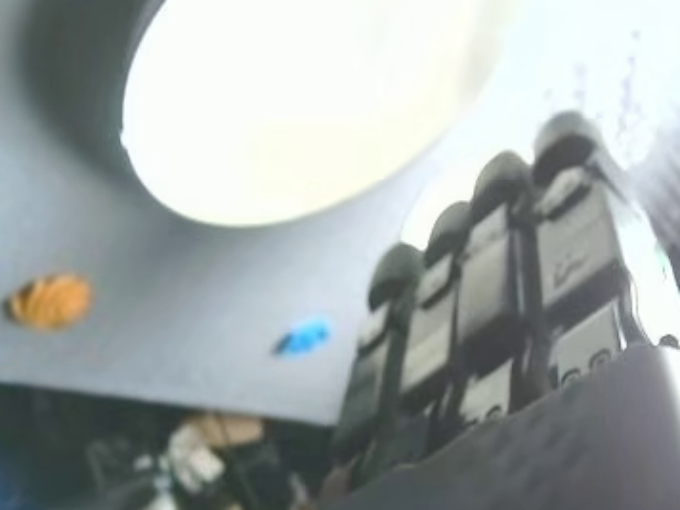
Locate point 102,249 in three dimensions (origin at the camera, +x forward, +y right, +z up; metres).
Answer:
(0.358, -0.128, 0.002)

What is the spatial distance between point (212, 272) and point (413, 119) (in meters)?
0.173

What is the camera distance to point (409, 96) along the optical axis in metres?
0.349

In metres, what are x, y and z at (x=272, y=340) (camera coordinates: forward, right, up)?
(0.597, -0.064, -0.081)

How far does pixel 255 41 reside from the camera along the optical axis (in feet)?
0.964

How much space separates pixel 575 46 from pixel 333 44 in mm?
196

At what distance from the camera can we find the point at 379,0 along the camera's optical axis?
0.312 meters

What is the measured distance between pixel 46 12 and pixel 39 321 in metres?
0.183

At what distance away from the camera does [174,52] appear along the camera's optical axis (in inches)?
10.54

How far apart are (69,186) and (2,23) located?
8.9cm

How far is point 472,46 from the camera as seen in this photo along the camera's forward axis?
0.327 m

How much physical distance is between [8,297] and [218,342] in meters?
0.206

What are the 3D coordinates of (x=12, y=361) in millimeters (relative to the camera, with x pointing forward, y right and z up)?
(403, -202, -67)

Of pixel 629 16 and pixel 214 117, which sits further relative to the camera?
pixel 629 16

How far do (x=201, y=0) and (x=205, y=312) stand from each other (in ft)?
0.856

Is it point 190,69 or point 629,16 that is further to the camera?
point 629,16

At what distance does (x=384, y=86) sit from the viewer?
0.350m

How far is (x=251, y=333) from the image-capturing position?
21.86 inches

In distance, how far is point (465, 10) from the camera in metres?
0.316

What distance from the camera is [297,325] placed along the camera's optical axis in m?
0.594
